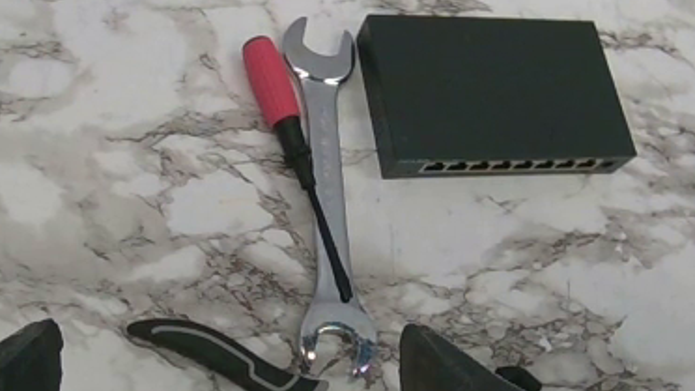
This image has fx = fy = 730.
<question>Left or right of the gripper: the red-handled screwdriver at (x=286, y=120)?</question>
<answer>Right, as far as I can tell.</answer>
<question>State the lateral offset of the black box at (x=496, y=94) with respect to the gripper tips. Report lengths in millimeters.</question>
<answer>Maybe 148 millimeters right.</answer>
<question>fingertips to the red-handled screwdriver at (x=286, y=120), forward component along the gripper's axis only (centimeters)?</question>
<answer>24.3 centimeters ahead.</answer>
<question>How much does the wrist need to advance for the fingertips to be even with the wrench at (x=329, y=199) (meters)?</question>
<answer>Looks like 0.205 meters.</answer>
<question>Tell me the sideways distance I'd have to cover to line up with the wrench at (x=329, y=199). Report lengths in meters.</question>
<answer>I'd say 0.045 meters right.</answer>
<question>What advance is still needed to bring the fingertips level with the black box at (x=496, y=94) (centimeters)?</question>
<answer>Estimated 27.2 centimeters.</answer>
